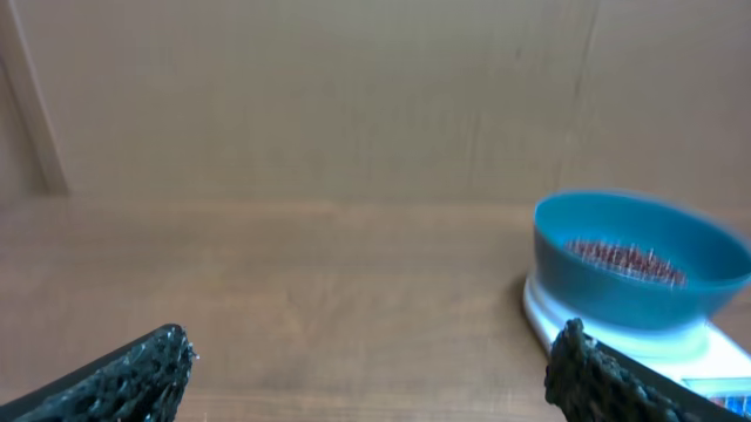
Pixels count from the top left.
Depth-wise, along the approach, the white scale at (692, 353) lies in front of the fingers by 15.6 cm.
The white scale at (692, 353) is positioned to the gripper's right.
The bowl at (614, 217) sits 39.6 cm from the gripper's fingertips.
